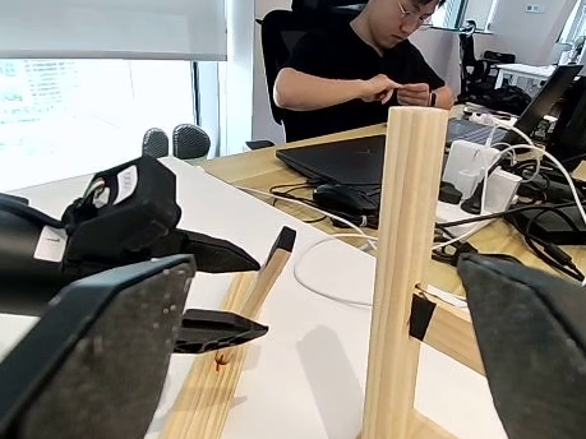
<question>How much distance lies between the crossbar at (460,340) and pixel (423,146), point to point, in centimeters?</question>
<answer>9.9 cm</answer>
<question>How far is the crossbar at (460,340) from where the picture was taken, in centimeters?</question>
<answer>18.8 cm</answer>
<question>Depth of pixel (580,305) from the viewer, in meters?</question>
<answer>0.062 m</answer>
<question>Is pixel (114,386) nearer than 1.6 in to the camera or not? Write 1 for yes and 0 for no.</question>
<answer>0</answer>
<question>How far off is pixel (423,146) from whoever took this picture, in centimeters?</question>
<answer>18.2 cm</answer>
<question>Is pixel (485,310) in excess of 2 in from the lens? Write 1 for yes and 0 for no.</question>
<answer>1</answer>
